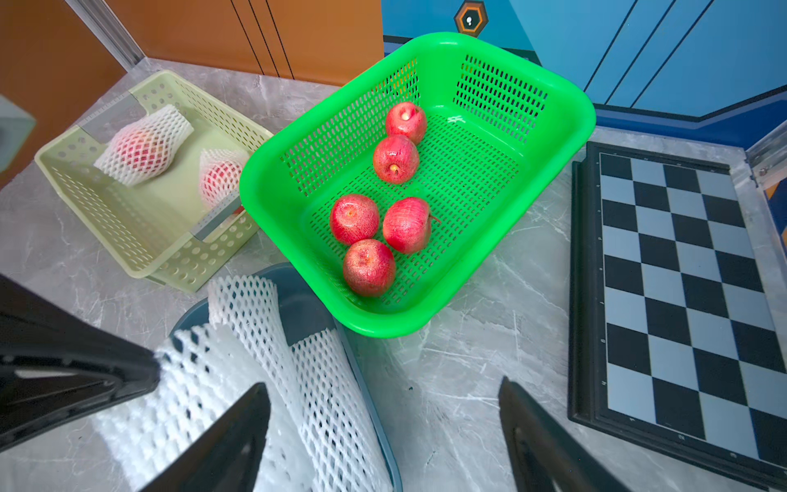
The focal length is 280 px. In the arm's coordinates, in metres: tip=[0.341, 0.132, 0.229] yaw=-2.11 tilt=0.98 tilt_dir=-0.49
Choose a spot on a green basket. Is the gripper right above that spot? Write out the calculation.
Green basket: pixel (512, 120)
Going straight down, the gripper lands at: (402, 404)
Error right in the picture ~ 0.169 m
Error up in the picture ~ 0.337 m
Picture right, in the arm's axes = (cos(yaw), sin(yaw)) = (cos(-2.11), sin(-2.11)) = (-0.513, -0.858)
Picture up, in the arm's axes = (-sin(yaw), cos(yaw)) = (0.858, -0.513)
Move = error right * picture right + error up * picture up = 0.169 * (-0.513, -0.858) + 0.337 * (0.858, -0.513) = (0.202, -0.318) m
Target = tip + move = (0.341, 0.132) + (0.202, -0.318) = (0.543, -0.186) m
Distance to move = sqrt(0.202**2 + (-0.318)**2) = 0.377 m
Lined up (within 0.02 m)? 0.377 >= 0.02, so no
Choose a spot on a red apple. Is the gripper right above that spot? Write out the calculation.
Red apple: pixel (406, 121)
Going straight down, the gripper lands at: (402, 404)
Error right in the picture ~ 0.015 m
Error up in the picture ~ 0.321 m
Picture right, in the arm's axes = (cos(yaw), sin(yaw)) = (cos(-2.11), sin(-2.11)) = (-0.513, -0.858)
Picture up, in the arm's axes = (-sin(yaw), cos(yaw)) = (0.858, -0.513)
Move = error right * picture right + error up * picture up = 0.015 * (-0.513, -0.858) + 0.321 * (0.858, -0.513) = (0.268, -0.178) m
Target = tip + move = (0.341, 0.132) + (0.268, -0.178) = (0.609, -0.046) m
Distance to move = sqrt(0.268**2 + (-0.178)**2) = 0.322 m
Lined up (within 0.02 m)? 0.322 >= 0.02, so no
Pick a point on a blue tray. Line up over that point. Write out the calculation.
Blue tray: pixel (304, 313)
Going straight down, the gripper lands at: (402, 404)
Error right in the picture ~ -0.115 m
Error up in the picture ~ 0.089 m
Picture right, in the arm's axes = (cos(yaw), sin(yaw)) = (cos(-2.11), sin(-2.11)) = (-0.513, -0.858)
Picture up, in the arm's axes = (-sin(yaw), cos(yaw)) = (0.858, -0.513)
Move = error right * picture right + error up * picture up = -0.115 * (-0.513, -0.858) + 0.089 * (0.858, -0.513) = (0.135, 0.053) m
Target = tip + move = (0.341, 0.132) + (0.135, 0.053) = (0.476, 0.185) m
Distance to move = sqrt(0.135**2 + 0.053**2) = 0.145 m
Lined up to begin with (within 0.02 m)? 0.145 >= 0.02, so no
